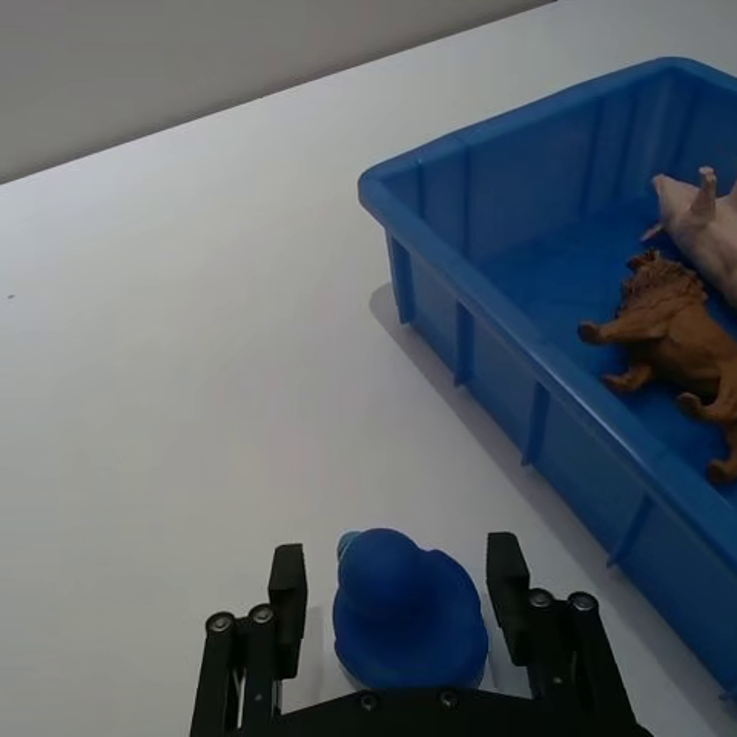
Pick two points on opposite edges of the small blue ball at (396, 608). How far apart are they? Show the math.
True span ≈ 4.3 cm
Endpoints: (333, 609), (481, 607)
Span in the image = √((481 − 333)² + (609 − 607)²) = 148 px
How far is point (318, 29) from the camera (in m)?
0.463
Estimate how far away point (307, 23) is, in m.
0.456
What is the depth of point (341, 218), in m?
0.347
